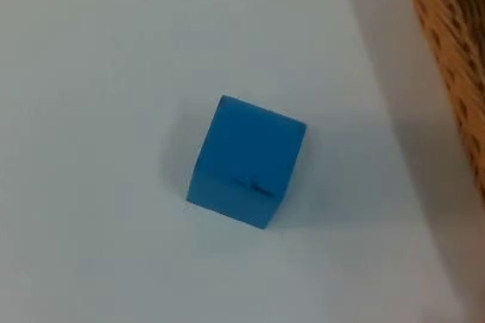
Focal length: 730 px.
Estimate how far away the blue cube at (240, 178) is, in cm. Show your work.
True size ≈ 6.3 cm
Edge pixels: (227, 215), (265, 110)
Size in the image = √((265 − 227)² + (215 − 110)²) = 112 px
Distance from the camera = focal length × true size ÷ size in the image = 730 × 6.3 ÷ 112 = 41.1 cm
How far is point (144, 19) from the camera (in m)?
0.463
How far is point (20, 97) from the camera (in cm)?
43.7
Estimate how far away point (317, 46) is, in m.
0.466
